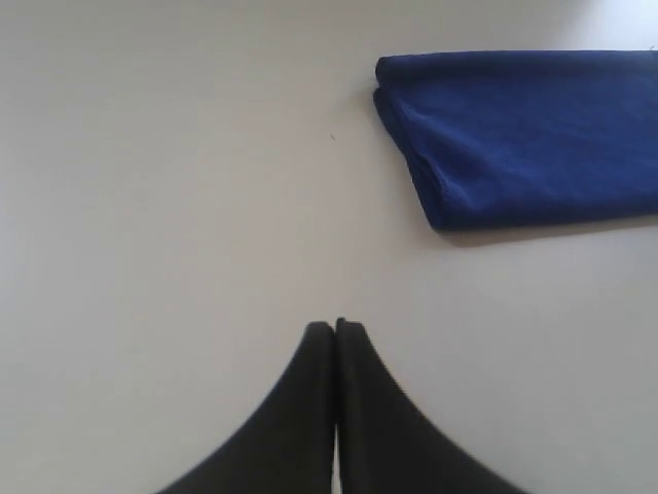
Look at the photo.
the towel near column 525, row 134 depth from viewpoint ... 40.1cm
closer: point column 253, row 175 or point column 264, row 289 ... point column 264, row 289
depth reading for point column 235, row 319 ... 29.3cm
